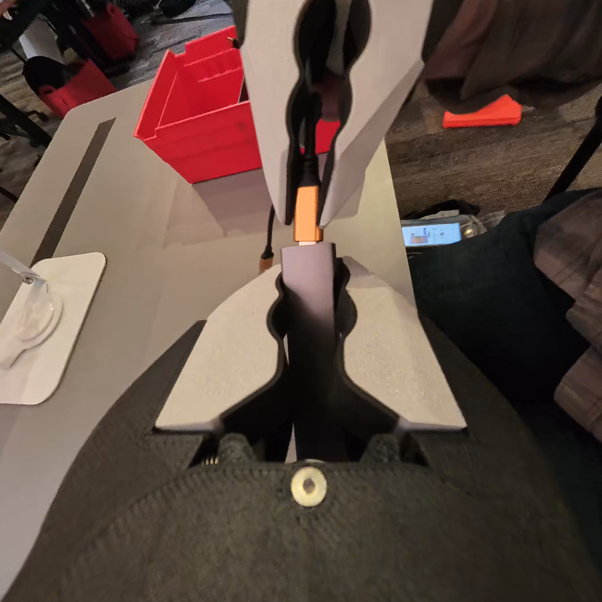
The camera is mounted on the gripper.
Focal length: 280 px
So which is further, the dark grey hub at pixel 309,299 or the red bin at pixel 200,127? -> the red bin
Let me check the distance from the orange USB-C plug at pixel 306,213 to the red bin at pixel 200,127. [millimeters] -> 344 millimetres
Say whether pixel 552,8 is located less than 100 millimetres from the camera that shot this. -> no
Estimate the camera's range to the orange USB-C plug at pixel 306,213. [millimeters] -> 108 millimetres
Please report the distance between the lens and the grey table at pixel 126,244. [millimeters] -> 458 millimetres
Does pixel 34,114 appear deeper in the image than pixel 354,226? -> yes
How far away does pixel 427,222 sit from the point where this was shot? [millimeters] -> 701 millimetres
